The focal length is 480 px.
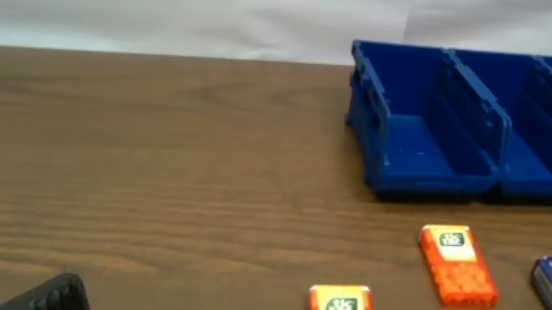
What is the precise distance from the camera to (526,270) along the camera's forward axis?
0.342 m

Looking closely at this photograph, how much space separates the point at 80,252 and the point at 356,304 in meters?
0.184

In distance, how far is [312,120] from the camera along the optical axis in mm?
500

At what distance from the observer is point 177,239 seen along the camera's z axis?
348 mm

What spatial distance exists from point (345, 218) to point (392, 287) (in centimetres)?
7.1

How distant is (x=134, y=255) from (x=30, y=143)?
0.172 m

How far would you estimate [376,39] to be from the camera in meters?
0.600

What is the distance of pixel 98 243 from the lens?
0.340 m

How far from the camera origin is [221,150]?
1.455ft

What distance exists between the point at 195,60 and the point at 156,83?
80 millimetres

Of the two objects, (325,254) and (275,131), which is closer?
(325,254)

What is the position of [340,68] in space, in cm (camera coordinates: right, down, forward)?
(8.5, -11.2, 61.7)

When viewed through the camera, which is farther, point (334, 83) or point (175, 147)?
point (334, 83)

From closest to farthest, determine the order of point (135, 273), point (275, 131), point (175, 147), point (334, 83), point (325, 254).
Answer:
point (135, 273) < point (325, 254) < point (175, 147) < point (275, 131) < point (334, 83)

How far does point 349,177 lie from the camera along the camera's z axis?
0.423 m

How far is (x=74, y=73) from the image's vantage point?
0.546m

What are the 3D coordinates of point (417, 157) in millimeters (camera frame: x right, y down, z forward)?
(136, 3, 451)

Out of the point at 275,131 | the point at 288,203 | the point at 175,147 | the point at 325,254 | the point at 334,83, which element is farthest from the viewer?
the point at 334,83

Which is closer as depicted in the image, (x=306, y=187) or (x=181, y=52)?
(x=306, y=187)

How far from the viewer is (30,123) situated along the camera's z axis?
1.495ft

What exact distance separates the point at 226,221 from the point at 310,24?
0.317 meters

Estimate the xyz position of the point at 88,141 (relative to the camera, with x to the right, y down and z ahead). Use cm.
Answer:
(-16.6, -1.2, 44.0)

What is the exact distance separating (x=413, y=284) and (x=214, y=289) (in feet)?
0.435
